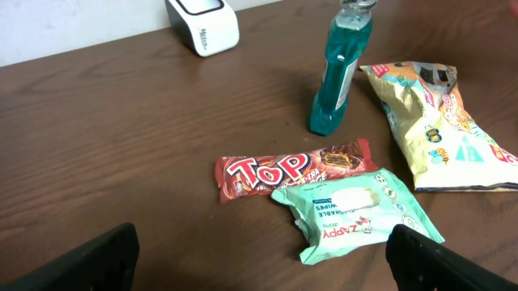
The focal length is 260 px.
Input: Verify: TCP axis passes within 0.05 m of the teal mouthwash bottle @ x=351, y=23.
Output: No
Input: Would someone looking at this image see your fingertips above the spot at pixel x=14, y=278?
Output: Yes.
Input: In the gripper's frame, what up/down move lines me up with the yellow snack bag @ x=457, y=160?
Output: The up/down offset of the yellow snack bag @ x=457, y=160 from the tool axis, in the tool frame, is 4.8 cm down.
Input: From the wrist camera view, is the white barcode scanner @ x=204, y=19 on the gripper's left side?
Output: Yes
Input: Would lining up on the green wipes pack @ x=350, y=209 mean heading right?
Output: Yes
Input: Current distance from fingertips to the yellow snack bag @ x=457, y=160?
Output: It's 24.0 cm.
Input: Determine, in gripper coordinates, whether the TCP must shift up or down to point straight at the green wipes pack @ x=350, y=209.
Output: For pointing at the green wipes pack @ x=350, y=209, the required vertical shift in gripper coordinates is down.
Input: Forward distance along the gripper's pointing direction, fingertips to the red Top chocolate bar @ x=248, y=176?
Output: Around 14.8 cm to go.
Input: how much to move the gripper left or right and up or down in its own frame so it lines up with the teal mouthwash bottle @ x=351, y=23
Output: Shift 8.2 cm right and 6.8 cm up.
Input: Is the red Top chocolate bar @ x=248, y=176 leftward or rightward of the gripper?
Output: Left, as far as I can tell.
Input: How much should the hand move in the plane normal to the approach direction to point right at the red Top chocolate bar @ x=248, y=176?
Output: Move the gripper 1.1 cm left and 6.8 cm down.
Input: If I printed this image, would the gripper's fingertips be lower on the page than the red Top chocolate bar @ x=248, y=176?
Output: Yes.
